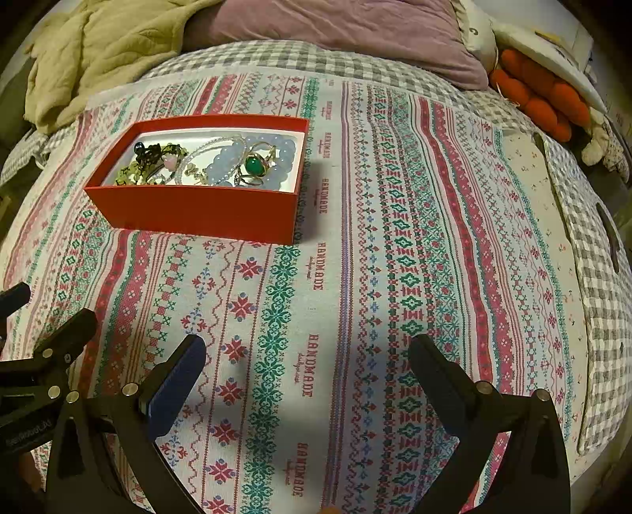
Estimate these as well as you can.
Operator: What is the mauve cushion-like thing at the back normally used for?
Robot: It looks like a pillow, which is used to rest your head on while lying down.
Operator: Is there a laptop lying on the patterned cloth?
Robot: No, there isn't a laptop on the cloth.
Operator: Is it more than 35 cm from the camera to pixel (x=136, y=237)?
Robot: no
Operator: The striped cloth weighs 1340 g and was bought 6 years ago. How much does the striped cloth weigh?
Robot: The striped cloth weighs 1340 g.
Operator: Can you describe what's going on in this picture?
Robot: An open red box of jewellery sits on a cloth with colourful patterned stripes, spread over black and white checked bedding. A mauve pillow, a yellowish quilted cover and a plush toy with orange parts lie around the far edge. Black gripper jaws reach in from the bottom of the view.
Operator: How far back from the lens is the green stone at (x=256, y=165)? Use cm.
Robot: 17.2 cm
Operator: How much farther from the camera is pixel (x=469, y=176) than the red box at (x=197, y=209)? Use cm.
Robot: 9.6 cm
